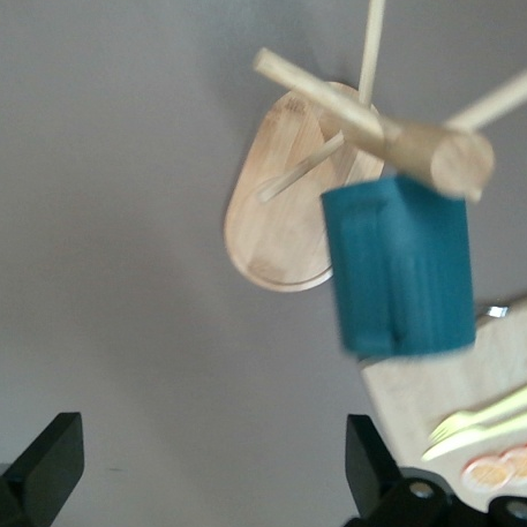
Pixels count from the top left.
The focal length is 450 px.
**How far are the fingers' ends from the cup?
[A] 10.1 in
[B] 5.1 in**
[B] 5.1 in

